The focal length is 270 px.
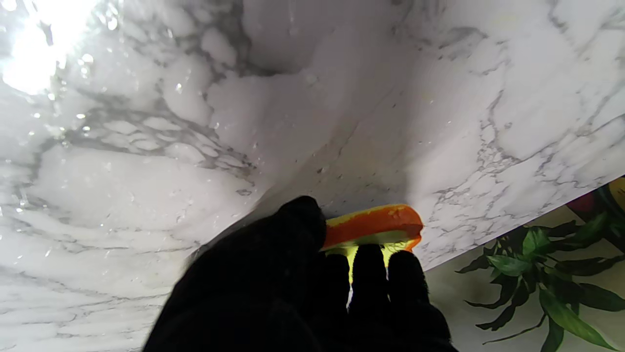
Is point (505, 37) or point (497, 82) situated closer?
point (505, 37)

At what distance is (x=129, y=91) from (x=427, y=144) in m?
0.139

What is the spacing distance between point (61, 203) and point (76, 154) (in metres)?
0.028

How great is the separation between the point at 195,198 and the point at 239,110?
2.03 inches

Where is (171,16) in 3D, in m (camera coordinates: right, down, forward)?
(-0.034, -0.043, 0.067)

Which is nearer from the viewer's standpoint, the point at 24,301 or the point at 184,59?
the point at 184,59

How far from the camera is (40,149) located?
0.272ft

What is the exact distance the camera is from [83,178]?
0.096 metres

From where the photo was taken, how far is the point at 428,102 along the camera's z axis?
0.122m

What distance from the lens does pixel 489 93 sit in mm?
131

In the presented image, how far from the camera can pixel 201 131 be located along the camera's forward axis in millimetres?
97

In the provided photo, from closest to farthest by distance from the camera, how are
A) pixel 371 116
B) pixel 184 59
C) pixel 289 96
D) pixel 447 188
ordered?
1. pixel 184 59
2. pixel 289 96
3. pixel 371 116
4. pixel 447 188

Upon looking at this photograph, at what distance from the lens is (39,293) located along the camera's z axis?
0.145 m

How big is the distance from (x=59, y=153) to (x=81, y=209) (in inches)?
1.23

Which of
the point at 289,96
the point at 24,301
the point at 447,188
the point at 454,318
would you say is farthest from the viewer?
the point at 454,318

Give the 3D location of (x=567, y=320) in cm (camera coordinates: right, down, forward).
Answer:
(50.4, 25.7, 50.4)

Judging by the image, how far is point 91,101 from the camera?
7.7 cm

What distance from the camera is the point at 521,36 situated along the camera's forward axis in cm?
10.8

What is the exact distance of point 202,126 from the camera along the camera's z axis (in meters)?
0.095

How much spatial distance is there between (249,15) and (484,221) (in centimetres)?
34.4

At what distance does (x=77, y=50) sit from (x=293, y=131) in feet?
0.227

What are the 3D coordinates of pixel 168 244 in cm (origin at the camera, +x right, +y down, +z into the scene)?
(-7.6, 3.1, 14.6)

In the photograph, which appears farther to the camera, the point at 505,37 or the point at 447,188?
the point at 447,188
